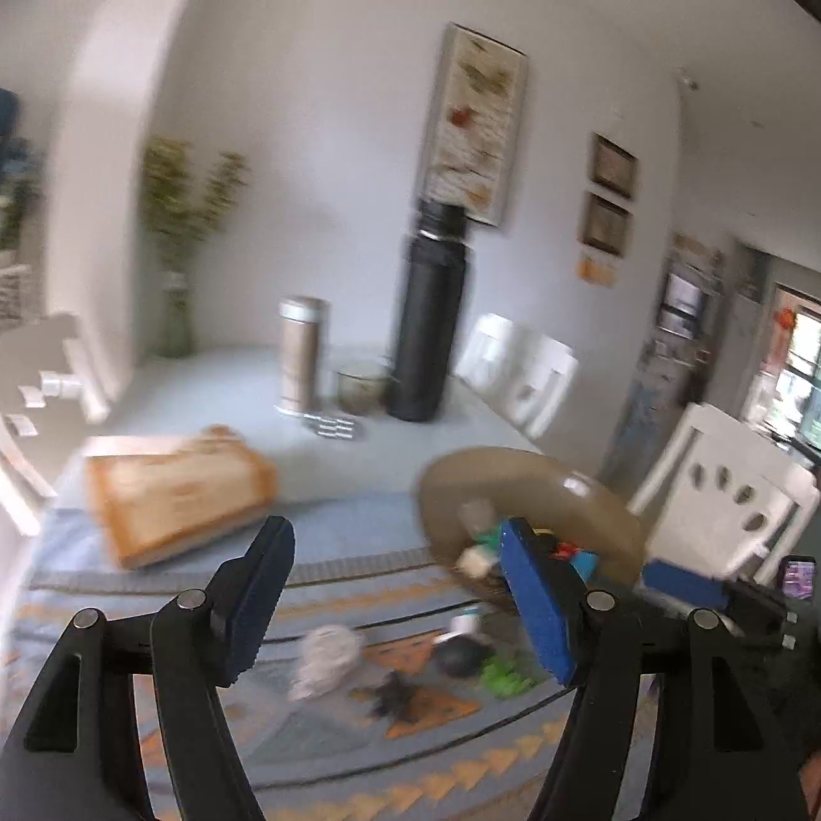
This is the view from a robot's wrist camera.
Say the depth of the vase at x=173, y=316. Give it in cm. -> About 79.9 cm.
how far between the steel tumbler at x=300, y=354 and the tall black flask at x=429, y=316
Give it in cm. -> About 21.5 cm.
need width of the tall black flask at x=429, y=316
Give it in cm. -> About 9.9 cm.
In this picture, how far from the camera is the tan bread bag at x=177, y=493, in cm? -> About 31.6 cm.
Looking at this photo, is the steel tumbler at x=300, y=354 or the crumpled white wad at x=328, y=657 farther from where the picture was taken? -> The steel tumbler.
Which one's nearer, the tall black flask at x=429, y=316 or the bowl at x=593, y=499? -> The bowl.
